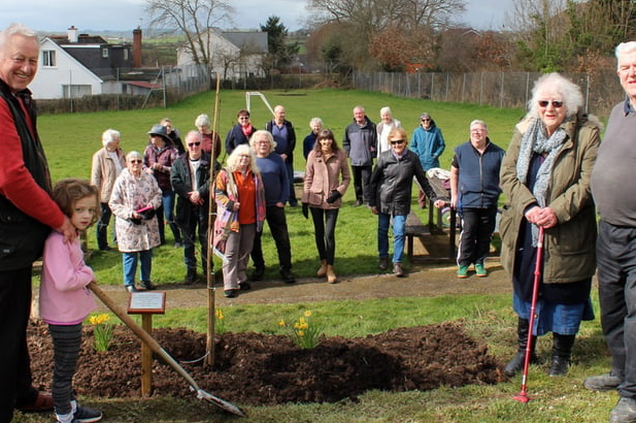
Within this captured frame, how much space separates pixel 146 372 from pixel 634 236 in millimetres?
3179

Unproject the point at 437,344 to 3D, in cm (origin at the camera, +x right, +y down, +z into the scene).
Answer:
(97, 107, 552)

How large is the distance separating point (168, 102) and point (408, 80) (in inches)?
714

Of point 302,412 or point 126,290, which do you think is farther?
point 126,290

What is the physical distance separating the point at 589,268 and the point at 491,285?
132 inches

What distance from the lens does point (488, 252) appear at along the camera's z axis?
8.46 meters

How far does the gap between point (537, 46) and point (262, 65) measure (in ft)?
122

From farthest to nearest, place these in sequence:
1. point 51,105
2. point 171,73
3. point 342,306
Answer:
point 171,73, point 51,105, point 342,306

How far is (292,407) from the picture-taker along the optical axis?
4439 mm

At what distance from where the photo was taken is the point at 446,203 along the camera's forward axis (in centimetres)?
897

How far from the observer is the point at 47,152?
2189 cm

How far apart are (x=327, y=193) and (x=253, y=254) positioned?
121cm

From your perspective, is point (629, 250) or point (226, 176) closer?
point (629, 250)

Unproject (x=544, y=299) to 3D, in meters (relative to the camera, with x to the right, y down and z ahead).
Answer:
(1.58, 0.61, 4.74)

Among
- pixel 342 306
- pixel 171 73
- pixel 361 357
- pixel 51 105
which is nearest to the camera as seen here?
pixel 361 357

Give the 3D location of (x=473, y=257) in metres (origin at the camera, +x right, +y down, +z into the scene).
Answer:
(1.91, 0.56, 8.37)

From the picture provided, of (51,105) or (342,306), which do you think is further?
(51,105)

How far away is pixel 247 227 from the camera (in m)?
7.92

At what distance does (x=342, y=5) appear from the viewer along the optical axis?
2721 inches

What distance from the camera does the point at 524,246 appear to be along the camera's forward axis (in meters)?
4.74

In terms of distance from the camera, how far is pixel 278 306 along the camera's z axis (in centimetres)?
717

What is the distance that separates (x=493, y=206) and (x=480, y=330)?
2.65 meters

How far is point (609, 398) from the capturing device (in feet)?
14.4
